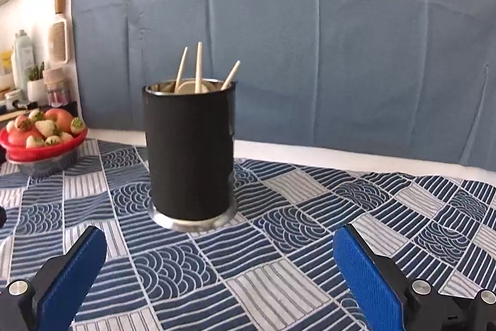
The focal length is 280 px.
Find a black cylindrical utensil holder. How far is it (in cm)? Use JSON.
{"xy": [190, 130], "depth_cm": 28.7}
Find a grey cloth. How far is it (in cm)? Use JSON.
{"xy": [378, 3], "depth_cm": 38.8}
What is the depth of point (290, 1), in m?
0.441
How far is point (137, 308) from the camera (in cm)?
21.8
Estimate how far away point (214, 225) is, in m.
0.332
